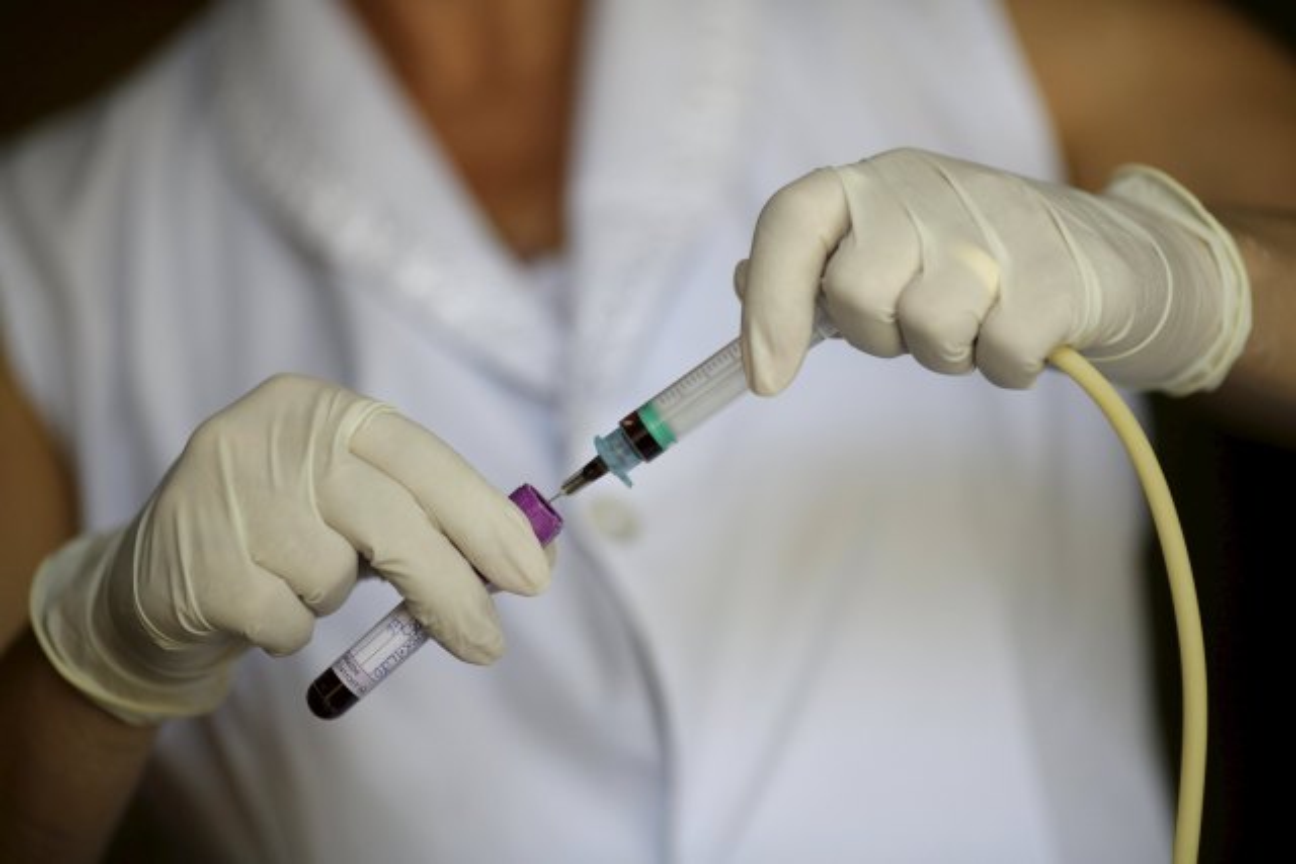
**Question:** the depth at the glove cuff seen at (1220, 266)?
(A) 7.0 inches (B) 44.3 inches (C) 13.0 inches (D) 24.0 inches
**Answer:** (D) 24.0 inches

